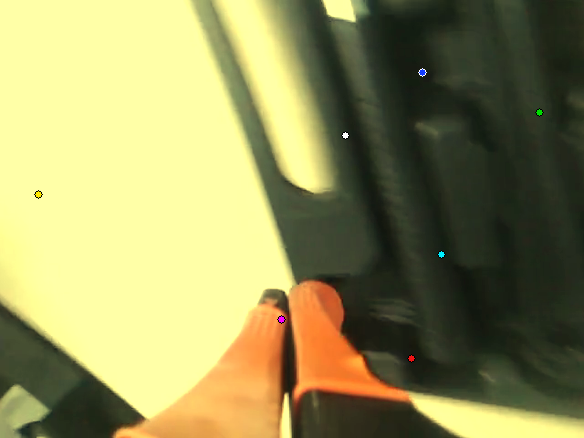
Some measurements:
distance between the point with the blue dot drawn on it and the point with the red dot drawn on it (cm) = 9.5
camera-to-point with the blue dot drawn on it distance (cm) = 11.8
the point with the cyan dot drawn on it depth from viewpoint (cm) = 13.5
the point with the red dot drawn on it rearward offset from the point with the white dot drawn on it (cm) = 2.1
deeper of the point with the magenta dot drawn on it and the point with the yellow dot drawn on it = point with the yellow dot drawn on it
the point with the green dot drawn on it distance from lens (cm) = 10.9
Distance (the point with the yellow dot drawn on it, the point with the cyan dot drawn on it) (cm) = 23.5
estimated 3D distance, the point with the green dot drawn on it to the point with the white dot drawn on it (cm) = 5.0
